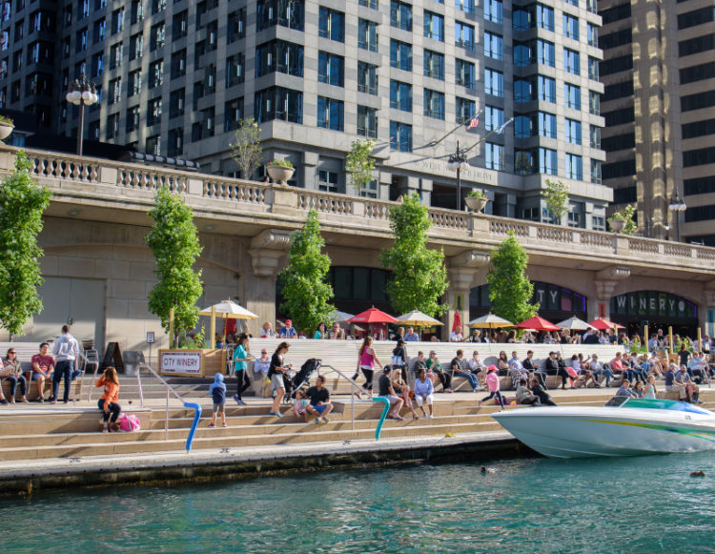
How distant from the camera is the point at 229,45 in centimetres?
5041

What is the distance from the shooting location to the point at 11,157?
2541 centimetres

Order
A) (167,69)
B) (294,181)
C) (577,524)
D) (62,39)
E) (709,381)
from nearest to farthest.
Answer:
(577,524)
(709,381)
(294,181)
(167,69)
(62,39)

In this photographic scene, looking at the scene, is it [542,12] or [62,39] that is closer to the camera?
[542,12]

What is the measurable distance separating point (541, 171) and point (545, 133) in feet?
10.5

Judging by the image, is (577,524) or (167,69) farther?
(167,69)

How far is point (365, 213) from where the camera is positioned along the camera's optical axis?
33406mm

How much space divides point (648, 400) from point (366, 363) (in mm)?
7862

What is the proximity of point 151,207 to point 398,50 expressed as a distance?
30289 mm

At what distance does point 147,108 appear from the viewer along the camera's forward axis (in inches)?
2322

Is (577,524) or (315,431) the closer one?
(577,524)

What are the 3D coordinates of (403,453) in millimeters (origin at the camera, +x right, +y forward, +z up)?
(1088, 18578, -4151)

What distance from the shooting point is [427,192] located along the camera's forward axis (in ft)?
175

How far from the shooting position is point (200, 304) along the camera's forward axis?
31.3 m

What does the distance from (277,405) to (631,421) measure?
9.32 metres

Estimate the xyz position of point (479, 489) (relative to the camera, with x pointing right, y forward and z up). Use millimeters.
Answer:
(2505, 16266, -4381)

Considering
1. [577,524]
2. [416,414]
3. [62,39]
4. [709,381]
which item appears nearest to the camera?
[577,524]

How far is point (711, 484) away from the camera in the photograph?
17.5m

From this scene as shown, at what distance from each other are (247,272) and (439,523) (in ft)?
65.1

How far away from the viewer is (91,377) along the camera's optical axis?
75.8 ft

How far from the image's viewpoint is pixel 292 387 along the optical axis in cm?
2070

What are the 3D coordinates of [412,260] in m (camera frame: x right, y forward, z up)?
(2.23, 32.06, 0.66)

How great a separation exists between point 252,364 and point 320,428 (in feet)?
15.2
